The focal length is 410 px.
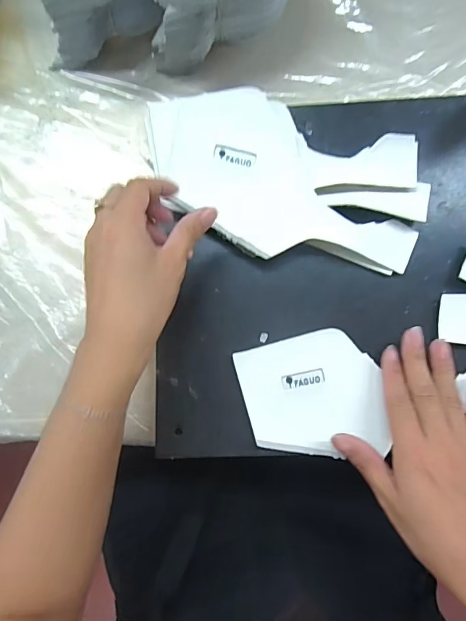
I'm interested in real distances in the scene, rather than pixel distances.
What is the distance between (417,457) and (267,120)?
0.914 feet

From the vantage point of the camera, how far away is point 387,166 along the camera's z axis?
33.7cm

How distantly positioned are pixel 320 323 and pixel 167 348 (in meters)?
0.130

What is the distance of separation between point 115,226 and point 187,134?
0.122 meters

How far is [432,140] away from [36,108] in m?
0.365

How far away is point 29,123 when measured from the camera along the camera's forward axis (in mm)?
398

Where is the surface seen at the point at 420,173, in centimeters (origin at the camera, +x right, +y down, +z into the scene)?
(15.9, -11.6, 35.0)

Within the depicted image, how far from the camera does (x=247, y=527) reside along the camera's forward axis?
1.267 feet

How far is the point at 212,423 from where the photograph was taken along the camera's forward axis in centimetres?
33.9

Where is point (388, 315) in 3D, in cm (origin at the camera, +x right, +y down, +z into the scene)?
(12.7, 0.4, 33.9)

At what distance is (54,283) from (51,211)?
0.224ft

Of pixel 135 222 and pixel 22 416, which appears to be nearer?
pixel 135 222

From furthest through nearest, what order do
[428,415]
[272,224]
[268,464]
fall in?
[268,464] → [272,224] → [428,415]

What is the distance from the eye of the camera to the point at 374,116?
0.360m

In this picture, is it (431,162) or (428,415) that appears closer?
(428,415)

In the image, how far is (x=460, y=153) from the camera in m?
0.351

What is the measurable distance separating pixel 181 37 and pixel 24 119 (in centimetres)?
16.8

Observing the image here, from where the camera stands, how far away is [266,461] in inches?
16.17

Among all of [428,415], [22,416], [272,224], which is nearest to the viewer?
[428,415]

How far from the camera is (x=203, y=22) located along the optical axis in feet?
1.167

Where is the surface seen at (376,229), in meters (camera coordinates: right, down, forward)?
(0.117, -0.066, 0.338)

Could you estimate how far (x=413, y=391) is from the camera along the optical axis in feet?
1.006

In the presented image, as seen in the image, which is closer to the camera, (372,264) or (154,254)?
(154,254)
